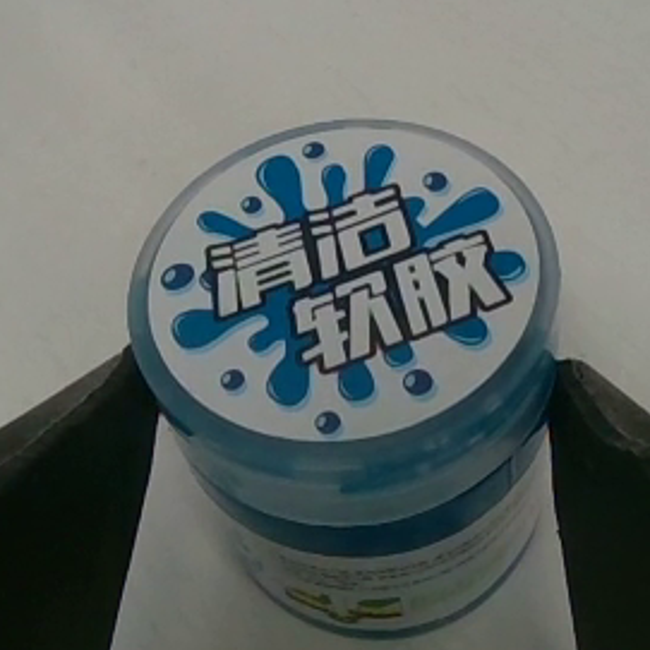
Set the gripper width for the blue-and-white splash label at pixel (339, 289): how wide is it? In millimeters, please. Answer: 54 millimeters.
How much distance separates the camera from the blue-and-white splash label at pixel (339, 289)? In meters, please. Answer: 0.130 meters.
